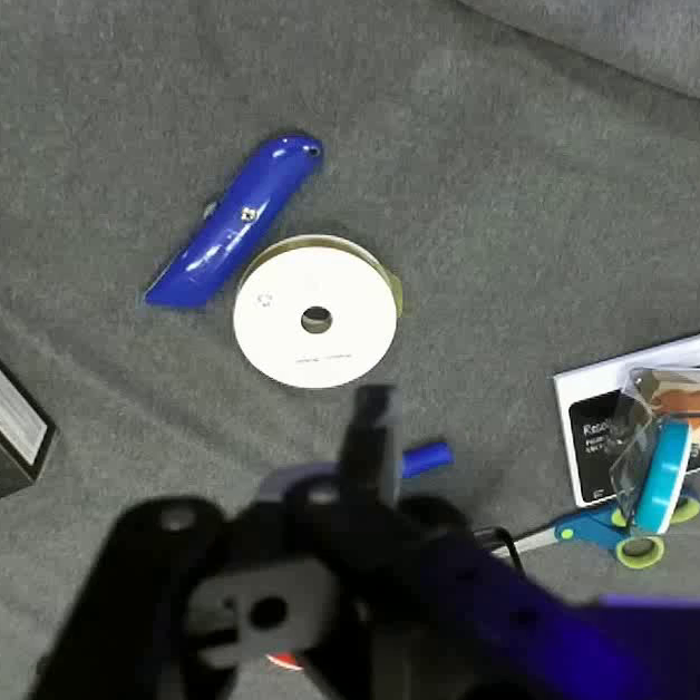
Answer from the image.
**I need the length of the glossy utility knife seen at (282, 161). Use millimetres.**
It comes to about 135mm.

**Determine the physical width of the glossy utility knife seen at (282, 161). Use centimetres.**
3.3cm or so.

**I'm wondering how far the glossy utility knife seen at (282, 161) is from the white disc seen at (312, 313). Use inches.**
approx 3.9in

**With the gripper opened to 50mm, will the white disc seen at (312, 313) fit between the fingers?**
No.

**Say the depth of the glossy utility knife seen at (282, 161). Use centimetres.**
It's roughly 47.5cm from the lens.

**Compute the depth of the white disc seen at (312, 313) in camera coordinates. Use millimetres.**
It's 521mm away.

